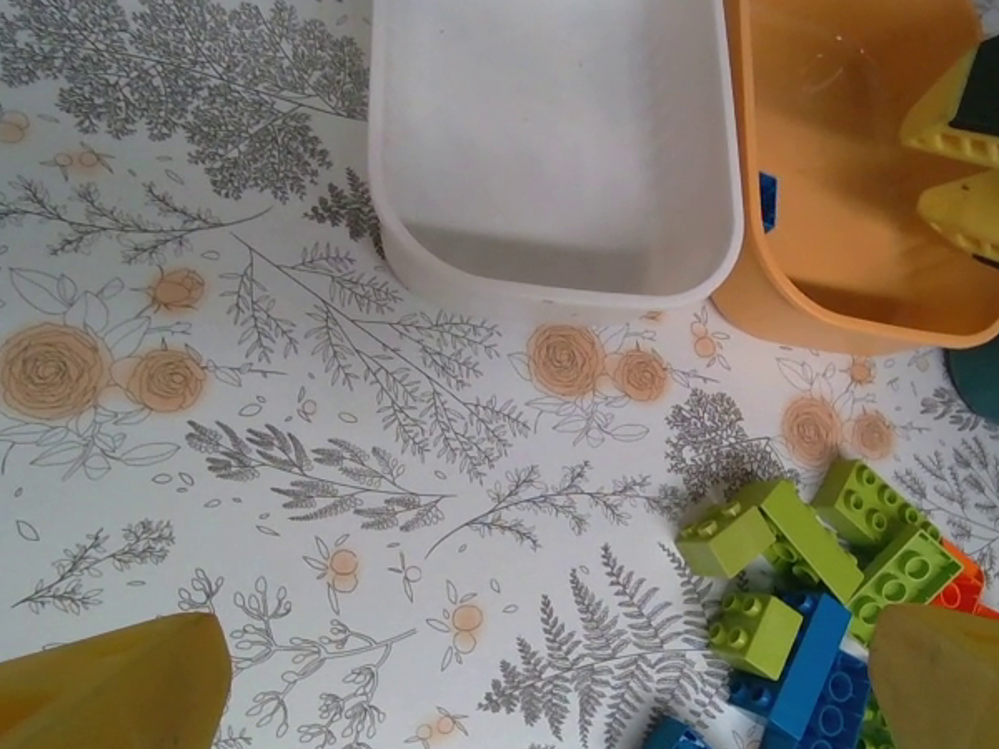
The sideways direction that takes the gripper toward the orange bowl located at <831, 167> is right.
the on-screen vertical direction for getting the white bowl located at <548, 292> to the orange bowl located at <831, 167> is up
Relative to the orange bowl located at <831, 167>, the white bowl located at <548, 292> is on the left in the image.
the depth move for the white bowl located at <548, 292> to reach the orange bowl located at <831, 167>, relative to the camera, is farther
